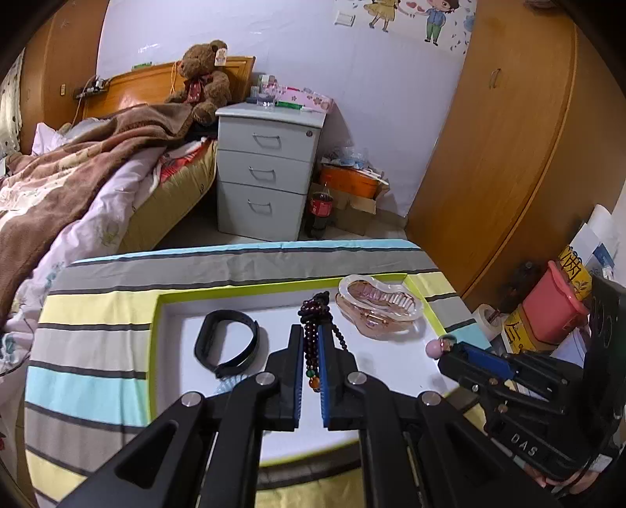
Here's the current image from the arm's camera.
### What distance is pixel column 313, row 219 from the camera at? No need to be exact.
I'd say 1095 millimetres.

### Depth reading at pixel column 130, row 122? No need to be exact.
Close to 630 millimetres.

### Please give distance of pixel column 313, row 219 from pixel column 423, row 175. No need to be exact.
Looks like 739 millimetres.

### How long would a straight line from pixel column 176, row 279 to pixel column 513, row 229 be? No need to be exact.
~803 millimetres

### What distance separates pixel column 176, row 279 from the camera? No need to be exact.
Roughly 243 millimetres from the viewpoint.

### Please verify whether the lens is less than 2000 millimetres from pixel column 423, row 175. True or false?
True

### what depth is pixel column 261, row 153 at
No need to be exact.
Maybe 817 millimetres.

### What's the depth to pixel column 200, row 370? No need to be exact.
Pixel column 200, row 370 sits about 179 millimetres away.

